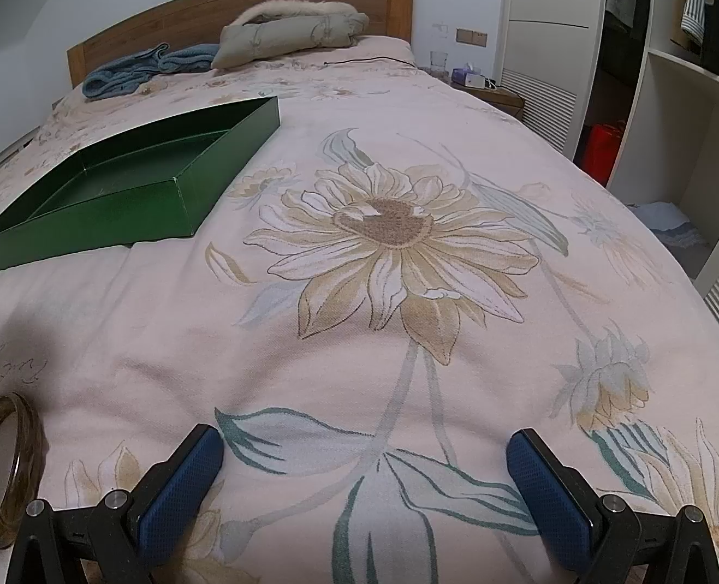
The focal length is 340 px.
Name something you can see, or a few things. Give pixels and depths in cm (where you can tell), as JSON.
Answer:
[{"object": "green open box", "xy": [134, 194], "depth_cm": 14.7}, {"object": "brown bangle", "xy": [3, 483]}]

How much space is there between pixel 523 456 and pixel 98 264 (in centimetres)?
22.6

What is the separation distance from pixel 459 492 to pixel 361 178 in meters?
0.175

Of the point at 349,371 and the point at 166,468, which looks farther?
the point at 349,371

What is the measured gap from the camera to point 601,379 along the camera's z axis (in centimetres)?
9.4

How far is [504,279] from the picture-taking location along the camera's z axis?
0.131 metres

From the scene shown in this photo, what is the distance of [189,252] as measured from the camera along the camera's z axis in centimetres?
15.6

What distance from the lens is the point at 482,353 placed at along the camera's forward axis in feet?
0.343

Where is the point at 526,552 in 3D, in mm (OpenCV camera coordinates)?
(42, 63, 57)

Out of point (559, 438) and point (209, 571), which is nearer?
point (209, 571)

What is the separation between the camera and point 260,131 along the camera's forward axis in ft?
0.829

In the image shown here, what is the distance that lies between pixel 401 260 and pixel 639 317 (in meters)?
0.116

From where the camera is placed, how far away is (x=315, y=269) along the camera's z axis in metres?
0.137

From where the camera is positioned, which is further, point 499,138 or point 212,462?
point 499,138

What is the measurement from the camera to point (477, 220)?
0.536ft

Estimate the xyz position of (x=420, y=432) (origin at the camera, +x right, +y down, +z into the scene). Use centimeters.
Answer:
(1.7, 3.8, 8.6)

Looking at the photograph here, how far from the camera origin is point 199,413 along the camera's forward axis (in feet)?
0.301

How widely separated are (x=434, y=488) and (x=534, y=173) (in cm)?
24.0
